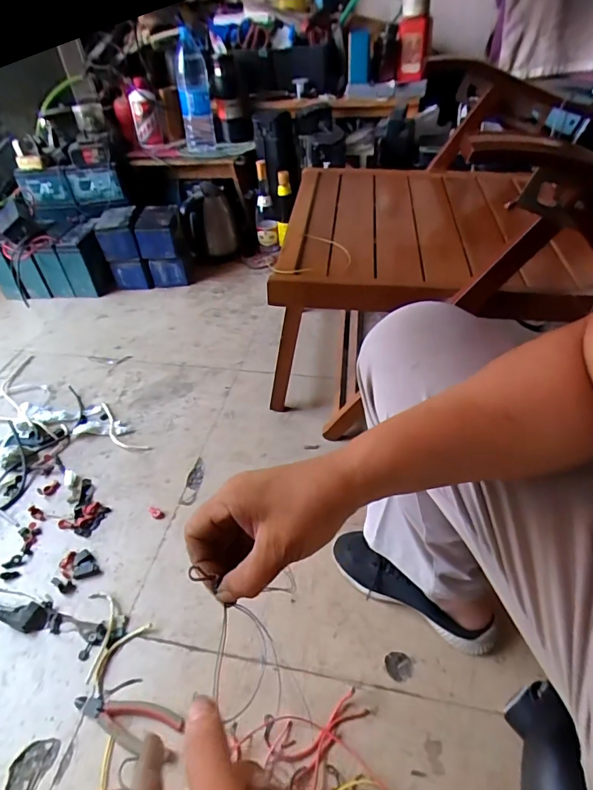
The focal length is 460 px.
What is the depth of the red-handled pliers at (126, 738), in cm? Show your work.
Opposite edges: (77, 709), (184, 720)
True size across the line of sight ≈ 13.7 cm
Size in the image = √((184 − 77)² + (720 − 709)²) = 108 px
Distance from the camera = focal length × true size ÷ size in the image = 460 × 13.7 ÷ 108 = 58.4 cm
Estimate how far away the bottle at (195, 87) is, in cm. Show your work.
Opposite edges: (184, 25), (203, 150)
True size across the line of sight ≈ 33.9 cm
Size in the image = √((203 − 184)² + (150 − 25)²) = 126 px
Distance from the camera = focal length × true size ÷ size in the image = 460 × 33.9 ÷ 126 = 123.8 cm
